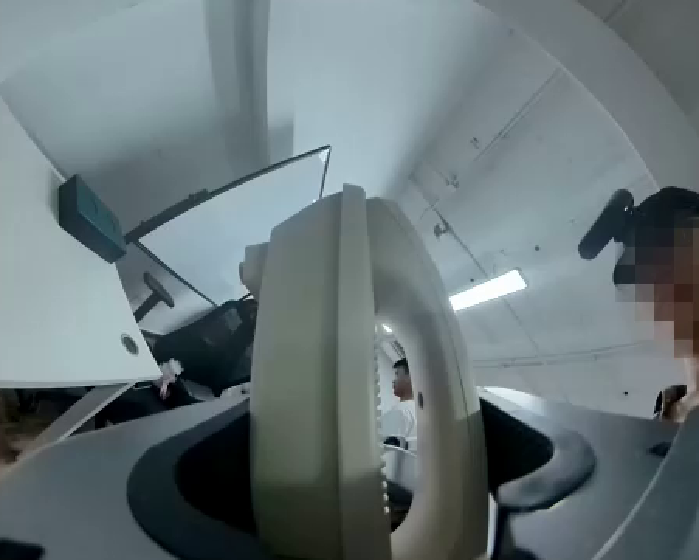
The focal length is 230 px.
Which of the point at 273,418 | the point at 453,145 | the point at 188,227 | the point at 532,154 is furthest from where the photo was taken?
the point at 453,145

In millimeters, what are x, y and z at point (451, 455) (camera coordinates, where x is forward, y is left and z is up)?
(76, -40, -72)

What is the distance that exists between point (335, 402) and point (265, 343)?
0.04 metres

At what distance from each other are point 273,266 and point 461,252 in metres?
2.78

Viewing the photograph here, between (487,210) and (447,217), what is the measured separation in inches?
19.15

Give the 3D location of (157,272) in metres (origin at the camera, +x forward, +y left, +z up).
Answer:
(1.260, 1.197, 0.049)

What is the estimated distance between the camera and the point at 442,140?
186.6 centimetres

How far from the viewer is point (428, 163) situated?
6.993 ft

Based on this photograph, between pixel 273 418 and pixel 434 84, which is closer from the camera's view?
pixel 273 418

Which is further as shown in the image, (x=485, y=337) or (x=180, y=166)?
(x=485, y=337)

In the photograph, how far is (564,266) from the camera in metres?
1.68

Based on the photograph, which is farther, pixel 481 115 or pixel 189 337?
pixel 481 115

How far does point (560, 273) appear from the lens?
1750 millimetres

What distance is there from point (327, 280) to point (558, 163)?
2151 mm

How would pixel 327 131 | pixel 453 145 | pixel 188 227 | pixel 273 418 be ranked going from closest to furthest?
pixel 273 418 → pixel 188 227 → pixel 327 131 → pixel 453 145

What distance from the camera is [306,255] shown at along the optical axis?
102 mm

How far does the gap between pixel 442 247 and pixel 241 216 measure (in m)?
2.35

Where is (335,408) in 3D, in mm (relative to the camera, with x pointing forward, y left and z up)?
(78, 6, -46)

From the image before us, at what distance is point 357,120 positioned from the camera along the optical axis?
3.862ft

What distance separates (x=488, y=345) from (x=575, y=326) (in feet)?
4.85

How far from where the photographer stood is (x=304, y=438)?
0.249 feet

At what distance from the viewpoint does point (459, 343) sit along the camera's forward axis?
90mm

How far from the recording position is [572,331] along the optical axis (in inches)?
76.31
